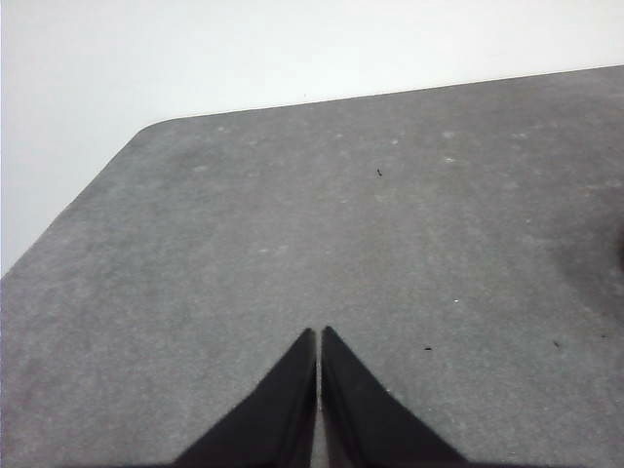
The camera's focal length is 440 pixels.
1. Could you tell me how far apart point (245, 420) and point (79, 185) really are, in inches?
31.1 in
2. Could you tell me how far apart point (250, 417) and point (209, 38) really are, in inches?
26.2 in
3. Could you tell me how far apart point (600, 118) and point (315, 136) really are, in inches?
13.4 in
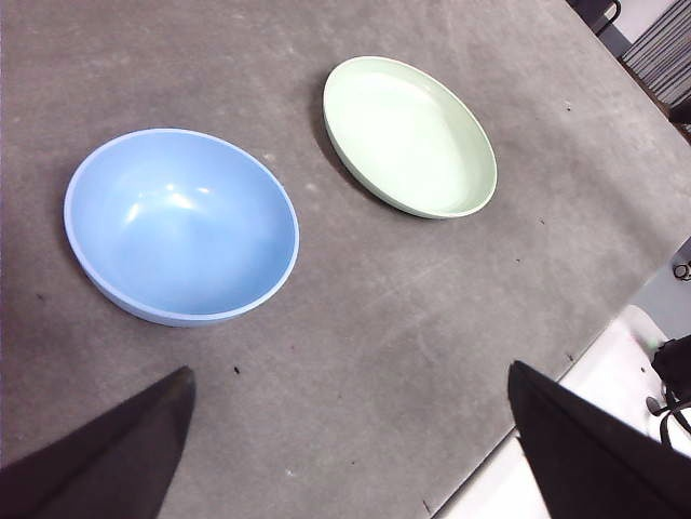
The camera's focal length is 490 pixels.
4. Could you tell me how far apart point (301, 234) and point (89, 376) really are, in inches?
7.2 in
5. Could you tell me how far apart point (160, 160) and point (581, 408) really are, in inches?
12.1 in
6. Could you tell me how far apart point (134, 503) and point (25, 160) really are, in inches?
12.3 in
